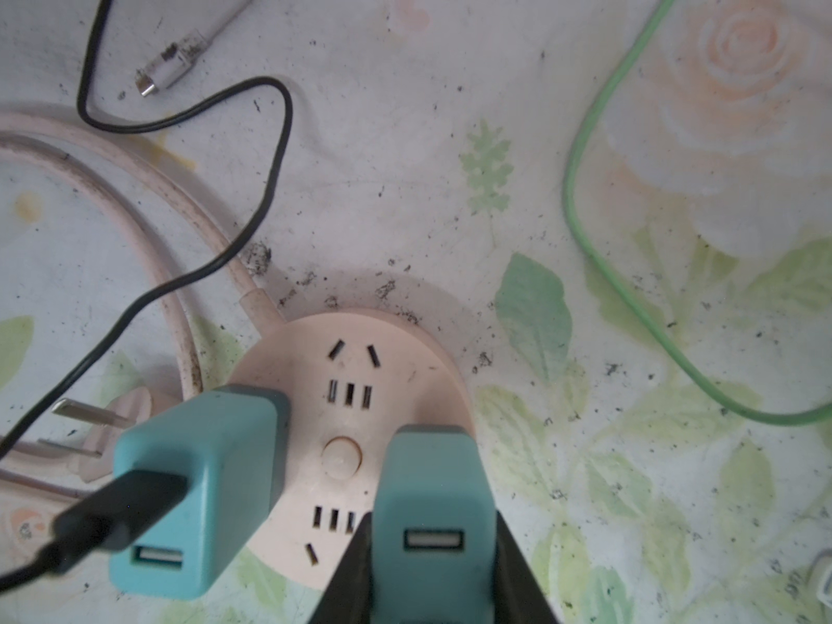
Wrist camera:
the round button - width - 14 mm
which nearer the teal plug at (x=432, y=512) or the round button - the teal plug
